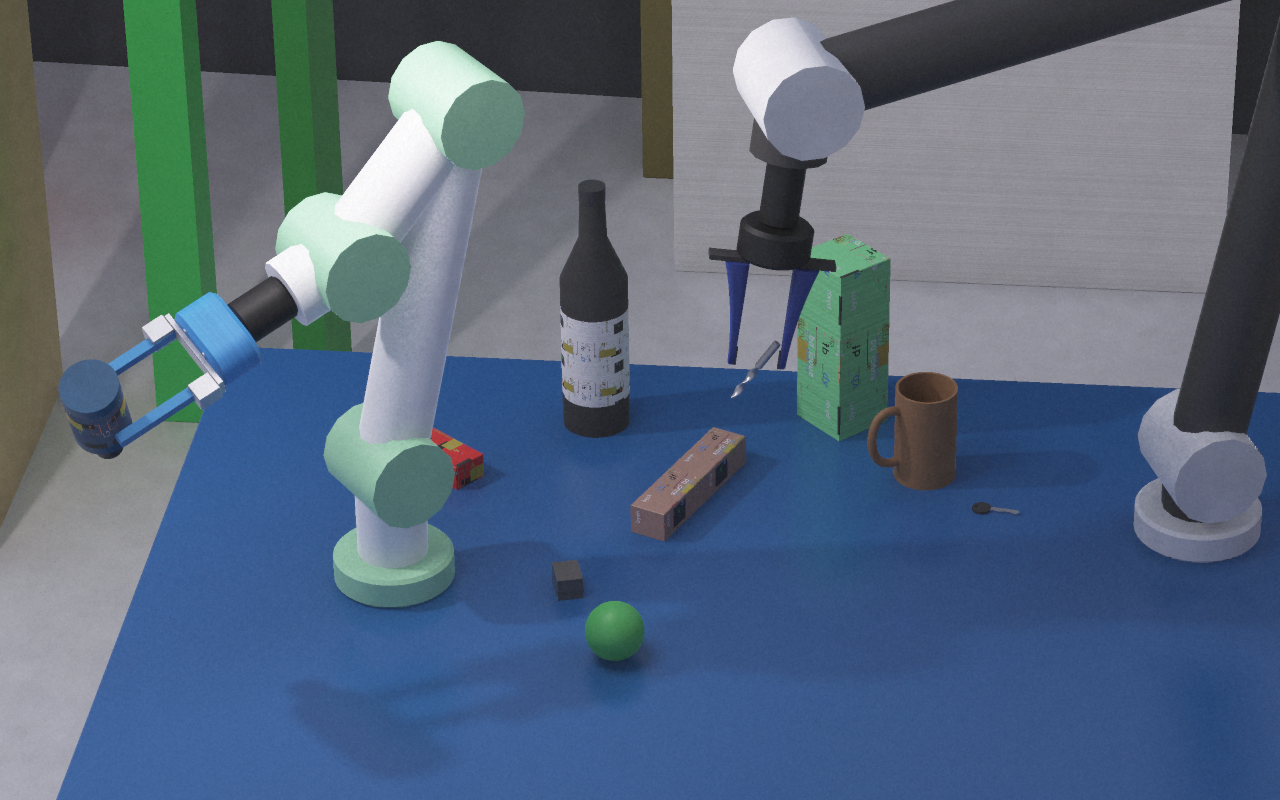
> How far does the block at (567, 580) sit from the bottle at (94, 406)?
Measured point to point, the bottle at (94, 406) and the block at (567, 580) are 0.59 meters apart.
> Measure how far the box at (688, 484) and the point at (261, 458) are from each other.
The segment joining the box at (688, 484) and the point at (261, 458) has a length of 0.49 meters.
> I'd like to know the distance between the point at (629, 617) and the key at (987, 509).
The point at (629, 617) and the key at (987, 509) are 0.48 meters apart.
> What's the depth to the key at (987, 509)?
The camera sees the key at (987, 509) at a depth of 4.67 meters.
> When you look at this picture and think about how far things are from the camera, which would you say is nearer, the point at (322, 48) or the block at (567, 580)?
In the comparison between the point at (322, 48) and the block at (567, 580), the closer to the camera is the block at (567, 580).
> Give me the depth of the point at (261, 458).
The camera sees the point at (261, 458) at a depth of 4.79 meters.
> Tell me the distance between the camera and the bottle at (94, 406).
In this image, the depth of the bottle at (94, 406) is roughly 4.20 meters.
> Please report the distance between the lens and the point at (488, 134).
In this image, the depth of the point at (488, 134) is roughly 4.32 meters.
